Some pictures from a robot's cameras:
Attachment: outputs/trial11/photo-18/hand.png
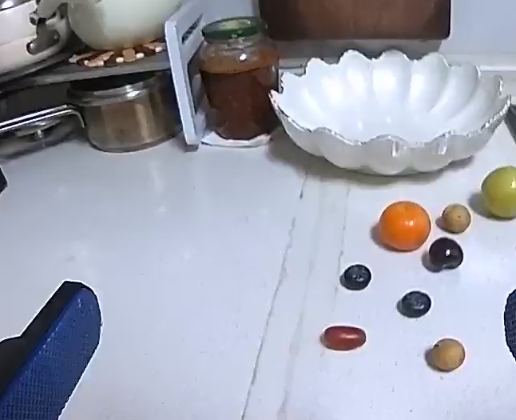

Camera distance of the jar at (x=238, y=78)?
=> I'd estimate 58.0 cm.
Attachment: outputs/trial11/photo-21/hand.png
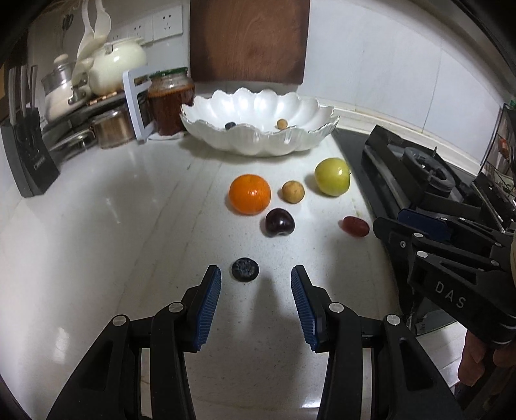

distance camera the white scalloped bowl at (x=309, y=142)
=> Looks like 26.9 cm.
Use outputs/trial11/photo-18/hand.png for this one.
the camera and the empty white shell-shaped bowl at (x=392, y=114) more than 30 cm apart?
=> yep
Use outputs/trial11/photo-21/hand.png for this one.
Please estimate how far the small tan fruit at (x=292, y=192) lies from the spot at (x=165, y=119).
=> I'd say 30.9 cm.
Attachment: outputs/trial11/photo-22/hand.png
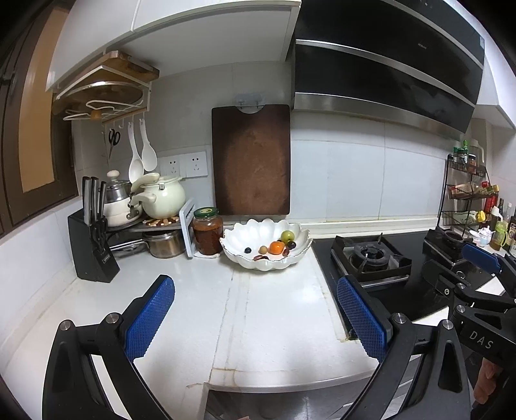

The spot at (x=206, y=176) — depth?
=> I'd estimate 70.8 cm.
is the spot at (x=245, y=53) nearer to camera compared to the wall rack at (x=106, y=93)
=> nope
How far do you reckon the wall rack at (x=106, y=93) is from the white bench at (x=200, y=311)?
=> Just about 62.4 cm.
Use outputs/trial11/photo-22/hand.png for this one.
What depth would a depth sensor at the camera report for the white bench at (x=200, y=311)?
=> The camera is 41.8 cm from the white bench at (x=200, y=311).
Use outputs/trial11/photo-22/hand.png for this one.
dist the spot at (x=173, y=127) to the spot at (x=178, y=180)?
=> Close to 21.7 cm.
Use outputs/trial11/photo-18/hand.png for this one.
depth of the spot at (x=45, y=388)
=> Close to 9.0 cm.
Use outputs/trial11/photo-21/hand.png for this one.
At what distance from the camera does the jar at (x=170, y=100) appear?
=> 31.1 cm.
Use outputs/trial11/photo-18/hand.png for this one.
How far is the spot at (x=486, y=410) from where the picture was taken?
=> Roughly 27.6 cm.
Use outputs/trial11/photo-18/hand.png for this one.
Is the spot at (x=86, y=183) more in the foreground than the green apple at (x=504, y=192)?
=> nope
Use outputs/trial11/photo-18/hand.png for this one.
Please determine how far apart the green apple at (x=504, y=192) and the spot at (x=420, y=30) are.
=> About 31.1 cm, straight-line.
